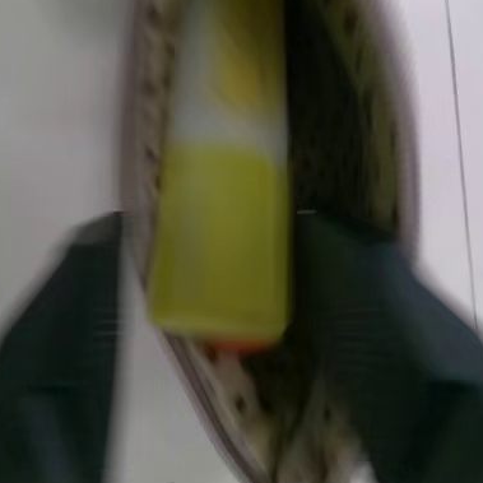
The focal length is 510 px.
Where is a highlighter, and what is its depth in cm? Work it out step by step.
Location: (221, 171)
Edge pixels: (168, 116), (286, 124)
Apparent span = sqrt((286 - 168)^2 + (124 - 116)^2) = 118 px
Real span ≈ 2.5 cm
Depth = focal length * real span / apparent span = 510 * 2.5 / 118 = 10.8 cm
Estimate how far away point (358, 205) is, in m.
0.108
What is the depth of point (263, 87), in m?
0.107
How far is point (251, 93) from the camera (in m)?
0.106
